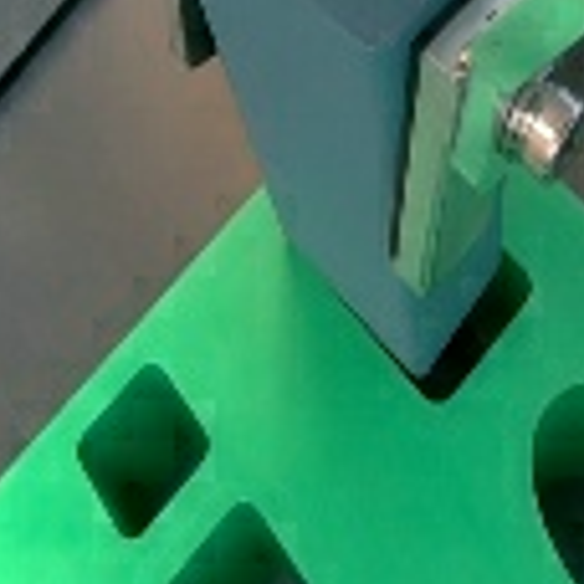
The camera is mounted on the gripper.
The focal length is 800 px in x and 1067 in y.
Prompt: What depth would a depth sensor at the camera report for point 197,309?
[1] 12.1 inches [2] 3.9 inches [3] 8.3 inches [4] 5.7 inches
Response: 3

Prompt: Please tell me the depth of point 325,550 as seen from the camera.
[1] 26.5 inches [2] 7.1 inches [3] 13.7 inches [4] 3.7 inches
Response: 2

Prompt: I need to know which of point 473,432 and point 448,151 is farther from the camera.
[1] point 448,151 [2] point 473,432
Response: 2

